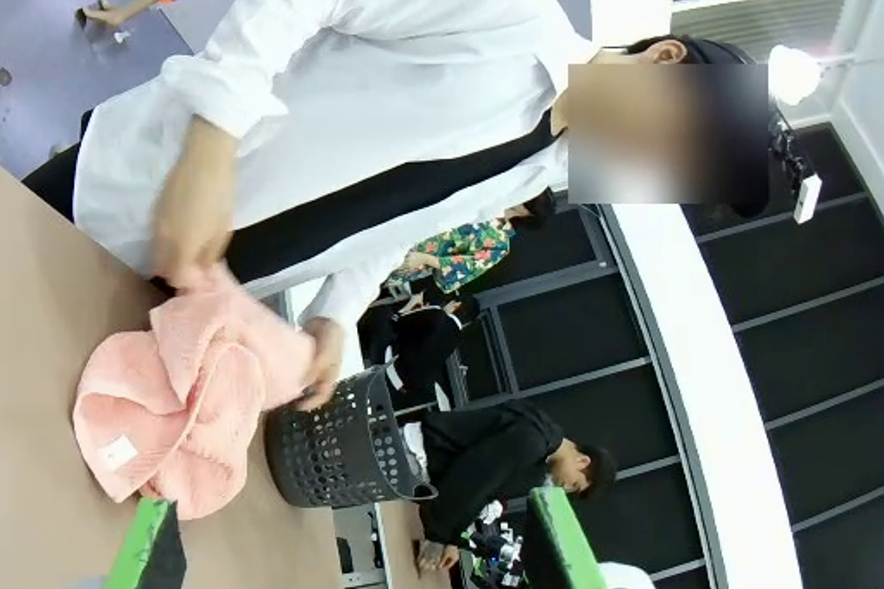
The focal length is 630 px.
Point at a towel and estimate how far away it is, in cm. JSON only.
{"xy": [147, 418], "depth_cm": 68.7}
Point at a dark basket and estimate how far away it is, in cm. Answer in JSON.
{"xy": [335, 455], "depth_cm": 99.2}
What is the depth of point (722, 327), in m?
4.135
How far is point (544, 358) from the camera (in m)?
4.839
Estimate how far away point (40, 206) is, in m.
0.617
